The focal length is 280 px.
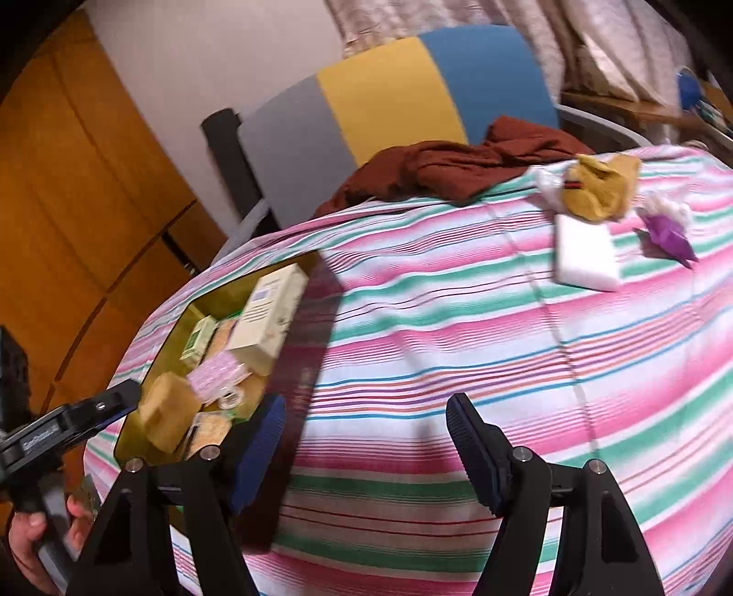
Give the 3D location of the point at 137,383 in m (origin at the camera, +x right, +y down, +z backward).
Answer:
(-0.165, 0.046, -0.150)

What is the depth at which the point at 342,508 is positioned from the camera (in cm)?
14.9

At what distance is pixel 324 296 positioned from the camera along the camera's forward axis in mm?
255

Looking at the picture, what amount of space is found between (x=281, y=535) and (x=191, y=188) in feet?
5.118

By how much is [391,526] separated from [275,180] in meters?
1.054

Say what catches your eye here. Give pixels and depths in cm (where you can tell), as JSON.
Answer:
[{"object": "maroon garment", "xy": [458, 165], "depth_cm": 32.2}, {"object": "white block", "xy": [587, 257], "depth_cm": 17.3}, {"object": "purple wrapper", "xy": [669, 234]}, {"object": "tray", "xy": [193, 307], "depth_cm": 38.3}]

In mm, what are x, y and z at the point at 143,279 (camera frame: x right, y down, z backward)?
(-866, -159, -840)

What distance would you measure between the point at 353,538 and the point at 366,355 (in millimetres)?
141

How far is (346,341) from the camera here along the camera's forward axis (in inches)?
9.68

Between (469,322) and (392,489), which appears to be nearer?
(392,489)

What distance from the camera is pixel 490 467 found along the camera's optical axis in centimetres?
6.6

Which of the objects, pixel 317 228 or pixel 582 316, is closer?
pixel 582 316

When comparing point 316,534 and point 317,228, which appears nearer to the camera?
point 316,534

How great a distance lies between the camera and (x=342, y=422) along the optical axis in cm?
19.3

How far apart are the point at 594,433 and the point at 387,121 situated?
93.0 cm

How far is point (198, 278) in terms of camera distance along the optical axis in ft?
2.023

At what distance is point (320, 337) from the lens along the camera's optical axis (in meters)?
0.240

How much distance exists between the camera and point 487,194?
0.308 metres
